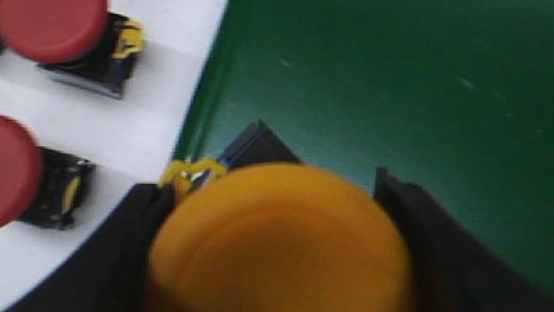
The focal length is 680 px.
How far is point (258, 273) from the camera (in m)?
0.094
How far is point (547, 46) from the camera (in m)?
0.239
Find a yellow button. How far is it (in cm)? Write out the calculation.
Pixel: (277, 291)
Opposite edges: (144, 299), (414, 299)
Size in pixels = 414 - 144 = 270 px
True size ≈ 3.8 cm
Distance from the camera = focal length · true size / size in pixels = 680 · 3.8 / 270 = 9.6 cm
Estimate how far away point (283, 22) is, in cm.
24.1
